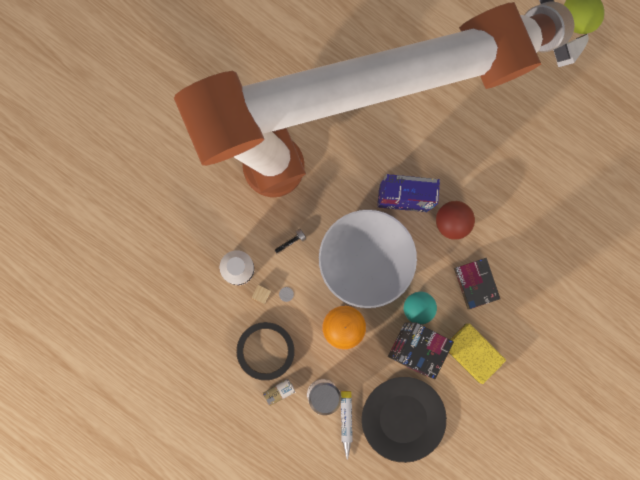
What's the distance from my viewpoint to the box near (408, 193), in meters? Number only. 2.06
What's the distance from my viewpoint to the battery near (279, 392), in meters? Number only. 2.18
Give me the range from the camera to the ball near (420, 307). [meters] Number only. 2.16
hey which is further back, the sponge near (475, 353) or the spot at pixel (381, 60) sponge near (475, 353)
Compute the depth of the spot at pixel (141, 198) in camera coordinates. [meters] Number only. 2.22
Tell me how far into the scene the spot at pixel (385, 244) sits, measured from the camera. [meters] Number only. 2.22
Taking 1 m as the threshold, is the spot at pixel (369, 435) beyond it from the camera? yep
